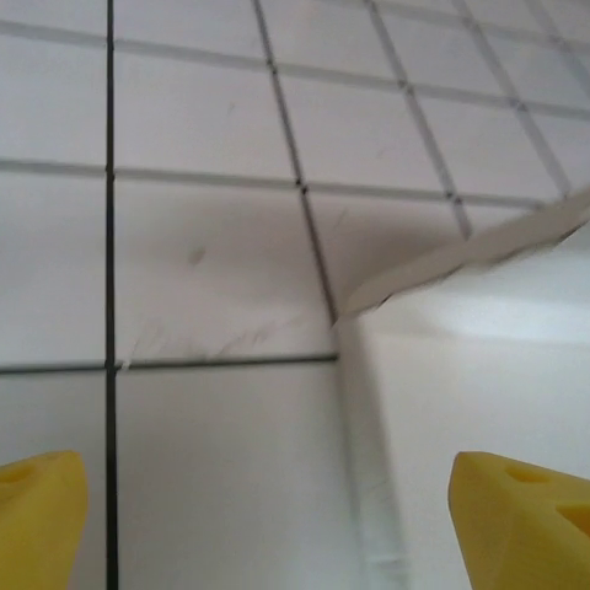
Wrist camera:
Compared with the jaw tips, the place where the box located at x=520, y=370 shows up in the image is higher.
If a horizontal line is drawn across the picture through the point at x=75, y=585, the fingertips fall above it.
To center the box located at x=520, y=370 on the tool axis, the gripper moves 13 cm to the right and 7 cm down.
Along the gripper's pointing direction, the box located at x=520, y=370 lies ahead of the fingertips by 13 cm.
